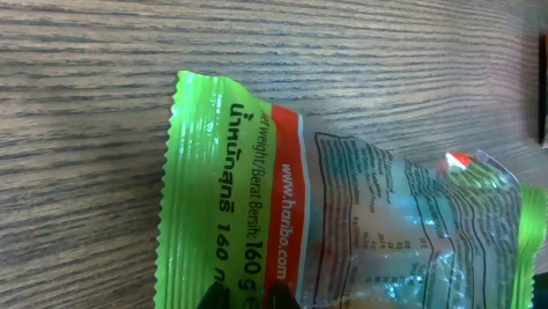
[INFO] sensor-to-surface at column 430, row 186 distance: 12.3 cm.
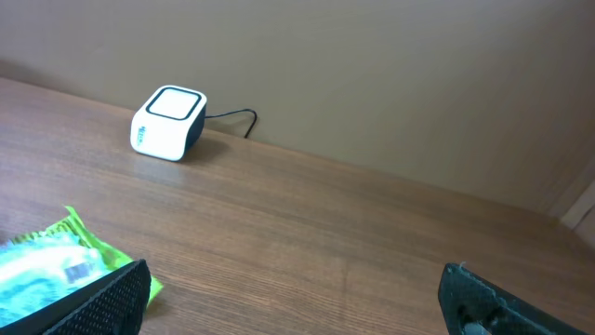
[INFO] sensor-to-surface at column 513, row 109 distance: 54.7 cm.
